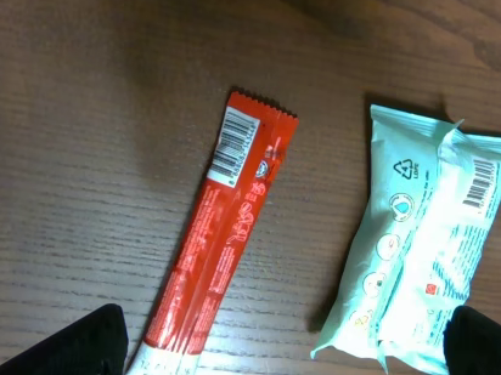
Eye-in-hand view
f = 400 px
Seen from in front of a backlit sign showing this photo, does the red stick pack located at (259, 128) appear to the left or right of the pale green pack located at (440, 169)?
Options: left | right

left

Putting the red stick pack located at (259, 128) into the spot the pale green pack located at (440, 169) currently occupies means moving it which way in the image, right or left?
Options: left | right

right

